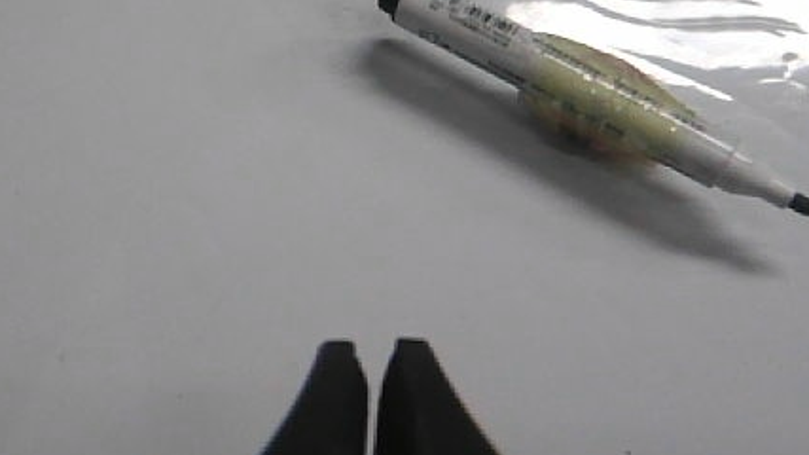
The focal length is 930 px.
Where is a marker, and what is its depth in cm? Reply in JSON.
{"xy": [586, 93], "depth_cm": 25.2}
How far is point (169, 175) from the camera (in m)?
0.271
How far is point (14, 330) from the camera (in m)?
0.253
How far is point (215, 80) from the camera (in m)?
0.283
